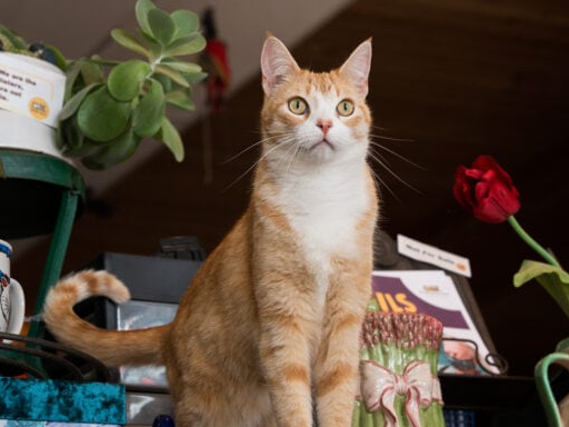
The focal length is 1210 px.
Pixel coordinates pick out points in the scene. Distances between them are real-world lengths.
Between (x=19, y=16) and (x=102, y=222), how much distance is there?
202cm

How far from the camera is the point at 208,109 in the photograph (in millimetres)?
4308

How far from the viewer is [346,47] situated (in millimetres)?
4076

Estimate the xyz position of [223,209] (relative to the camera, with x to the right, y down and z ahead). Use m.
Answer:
(-0.26, -0.02, 5.22)

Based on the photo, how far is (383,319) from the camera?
1.24m

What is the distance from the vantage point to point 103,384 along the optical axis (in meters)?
1.01

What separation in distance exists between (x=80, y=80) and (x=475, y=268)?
456 cm

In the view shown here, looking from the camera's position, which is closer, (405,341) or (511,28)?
(405,341)

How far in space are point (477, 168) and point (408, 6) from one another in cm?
251

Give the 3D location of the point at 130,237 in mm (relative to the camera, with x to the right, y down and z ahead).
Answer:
(-695, 108, 5464)

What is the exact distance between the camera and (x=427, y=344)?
1.25 m

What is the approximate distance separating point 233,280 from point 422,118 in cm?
346

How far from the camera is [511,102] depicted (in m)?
4.51

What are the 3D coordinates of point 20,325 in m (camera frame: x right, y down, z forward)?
(-0.25, 0.11, 1.15)

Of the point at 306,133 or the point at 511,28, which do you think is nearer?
the point at 306,133

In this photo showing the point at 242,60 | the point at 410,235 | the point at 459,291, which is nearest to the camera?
the point at 459,291

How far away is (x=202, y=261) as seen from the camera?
154cm

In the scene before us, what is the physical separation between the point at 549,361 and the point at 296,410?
37 cm

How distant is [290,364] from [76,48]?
2.53 metres

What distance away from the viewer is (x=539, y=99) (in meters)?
4.49

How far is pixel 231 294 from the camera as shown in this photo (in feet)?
4.01

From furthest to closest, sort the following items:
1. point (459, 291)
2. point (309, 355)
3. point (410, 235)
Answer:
1. point (410, 235)
2. point (459, 291)
3. point (309, 355)

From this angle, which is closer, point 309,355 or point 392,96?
point 309,355
